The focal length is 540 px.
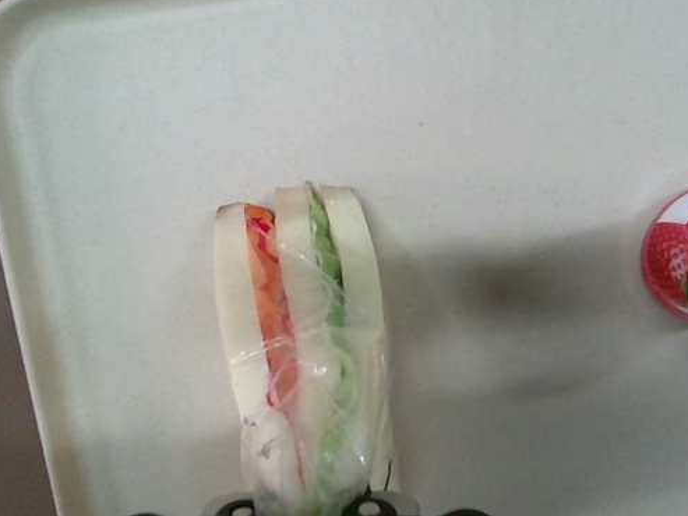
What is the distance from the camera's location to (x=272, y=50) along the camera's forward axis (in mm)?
191

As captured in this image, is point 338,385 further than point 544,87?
No

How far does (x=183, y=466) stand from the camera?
0.702 ft

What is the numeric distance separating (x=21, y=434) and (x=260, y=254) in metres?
0.136

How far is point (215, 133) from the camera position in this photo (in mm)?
196

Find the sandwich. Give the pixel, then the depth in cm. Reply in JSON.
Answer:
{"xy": [302, 345], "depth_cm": 14.6}

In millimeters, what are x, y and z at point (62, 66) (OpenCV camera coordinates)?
(-101, -68, 196)

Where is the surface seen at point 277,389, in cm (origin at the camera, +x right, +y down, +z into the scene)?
(-1.7, 3.4, 13.8)

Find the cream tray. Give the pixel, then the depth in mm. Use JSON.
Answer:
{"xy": [531, 106], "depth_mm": 188}

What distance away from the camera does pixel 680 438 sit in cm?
20.0

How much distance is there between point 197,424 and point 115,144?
0.110 m

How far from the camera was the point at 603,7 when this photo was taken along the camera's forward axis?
18.2 centimetres

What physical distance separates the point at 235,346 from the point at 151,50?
0.113 meters

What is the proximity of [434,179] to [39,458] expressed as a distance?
0.634 feet

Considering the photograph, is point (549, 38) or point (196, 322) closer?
point (549, 38)

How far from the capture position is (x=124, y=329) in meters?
0.208

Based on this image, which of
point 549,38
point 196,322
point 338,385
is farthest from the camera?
point 196,322

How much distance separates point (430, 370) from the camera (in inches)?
7.98

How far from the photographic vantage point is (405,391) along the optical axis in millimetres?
204
